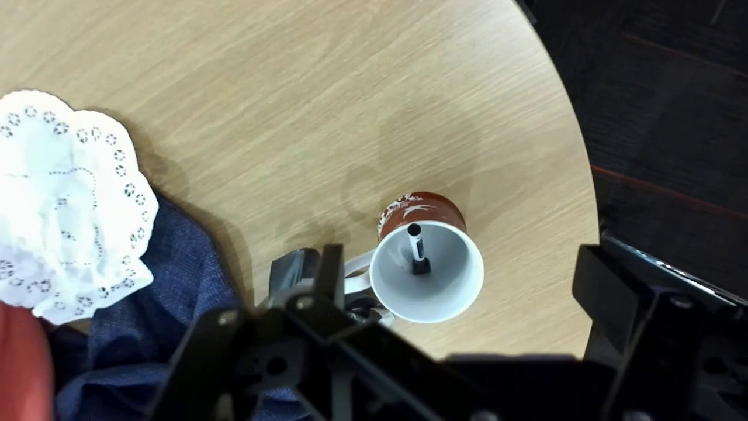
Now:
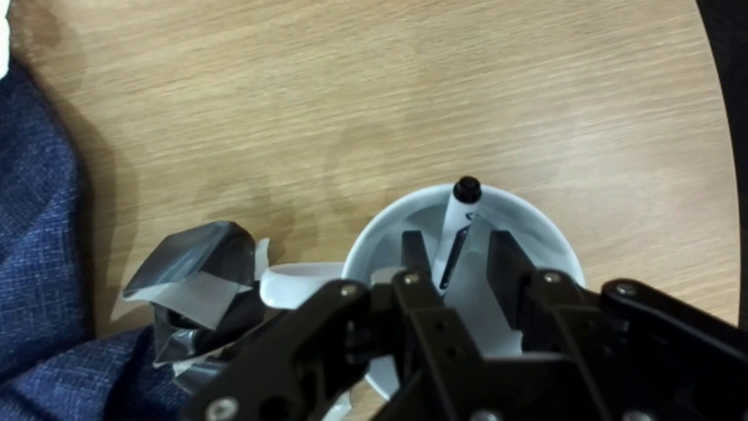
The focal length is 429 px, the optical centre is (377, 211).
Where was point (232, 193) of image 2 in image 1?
[295, 226]
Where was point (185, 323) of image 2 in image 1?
hidden
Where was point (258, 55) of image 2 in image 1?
[283, 145]
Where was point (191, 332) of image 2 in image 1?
hidden
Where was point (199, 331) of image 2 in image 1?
hidden
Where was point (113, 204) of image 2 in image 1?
[233, 249]
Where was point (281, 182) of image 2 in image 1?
[320, 212]
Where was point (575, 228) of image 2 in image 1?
[493, 193]
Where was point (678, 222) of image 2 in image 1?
[553, 173]
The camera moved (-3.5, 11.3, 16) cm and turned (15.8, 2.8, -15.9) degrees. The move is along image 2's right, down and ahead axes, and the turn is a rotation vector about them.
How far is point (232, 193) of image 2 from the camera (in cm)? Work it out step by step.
In image 1: (295, 226)
Lens distortion: small
With the camera's turn undone = (295, 226) rotated by (-15.8, -2.8, 15.9) degrees = (251, 320)
Disparity in y = 320 − 193 = 127 px
Pixels from centre = 320 − 211 = 109 px
Depth = (focal length × move down − pixels from centre × move ahead) / disparity = (429 × 11.3 − 109 × 16) / 127 = (4847.7 − 1744) / 127 = 3103.7 / 127 = 24.4 cm
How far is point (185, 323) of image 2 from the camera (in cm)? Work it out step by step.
In image 1: hidden, so can't triangulate
Depth by eye ≈ 20.2 cm
